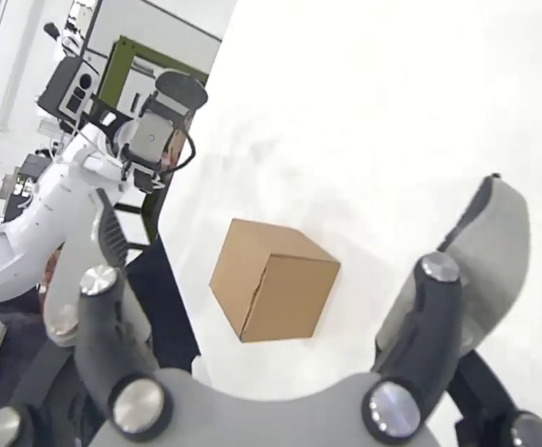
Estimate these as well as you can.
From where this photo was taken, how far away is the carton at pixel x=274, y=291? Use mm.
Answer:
Roughly 306 mm.
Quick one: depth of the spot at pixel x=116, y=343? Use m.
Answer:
Roughly 0.073 m.
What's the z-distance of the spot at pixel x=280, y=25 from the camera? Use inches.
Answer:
Roughly 19.7 in.
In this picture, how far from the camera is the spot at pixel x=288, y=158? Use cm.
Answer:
Roughly 42.8 cm.
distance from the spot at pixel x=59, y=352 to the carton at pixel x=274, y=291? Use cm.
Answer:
Roughly 23.1 cm.
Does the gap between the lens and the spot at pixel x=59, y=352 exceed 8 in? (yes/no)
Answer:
No.
